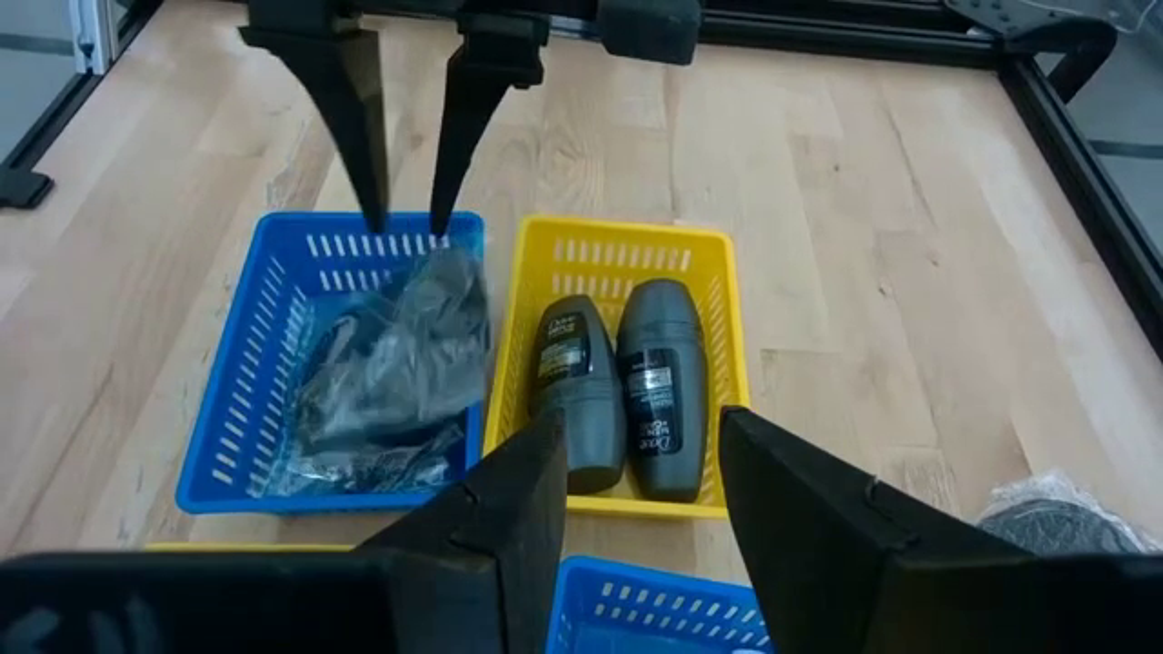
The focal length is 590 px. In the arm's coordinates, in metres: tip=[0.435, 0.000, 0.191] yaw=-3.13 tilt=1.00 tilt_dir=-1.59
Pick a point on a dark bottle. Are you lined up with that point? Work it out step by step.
Dark bottle: pixel (575, 389)
Spot straight below the gripper: (589, 619)
Gap right in the image ≈ -0.008 m
Gap up in the image ≈ 0.091 m
Image right, in the arm's axes = (cos(yaw), sin(yaw)) = (cos(-3.13), sin(-3.13)) = (-1.000, -0.012)
Image up, in the arm's axes = (-sin(yaw), cos(yaw)) = (0.012, -1.000)
Move = gap right × image right + gap up × image up = -0.008 × (-1.000, -0.012) + 0.091 × (0.012, -1.000) = (0.009, -0.091) m
Goal = tip + move = (0.435, 0.000) + (0.009, -0.091) = (0.444, -0.091) m
Distance to move = √(0.009² + (-0.091)²) = 0.091 m
Lined up (within 0.02 m)? 0.091 ≥ 0.02, so no
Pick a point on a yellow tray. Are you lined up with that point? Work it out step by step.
Yellow tray: pixel (584, 255)
Spot straight below the gripper: (589, 619)
Gap right in the image ≈ -0.004 m
Gap up in the image ≈ 0.176 m
Image right, in the arm's axes = (cos(yaw), sin(yaw)) = (cos(-3.13), sin(-3.13)) = (-1.000, -0.012)
Image up, in the arm's axes = (-sin(yaw), cos(yaw)) = (0.012, -1.000)
Move = gap right × image right + gap up × image up = -0.004 × (-1.000, -0.012) + 0.176 × (0.012, -1.000) = (0.006, -0.176) m
Goal = tip + move = (0.435, 0.000) + (0.006, -0.176) = (0.441, -0.176) m
Distance to move = √(0.006² + (-0.176)²) = 0.176 m
Lined up (within 0.02 m)? 0.176 ≥ 0.02, so no
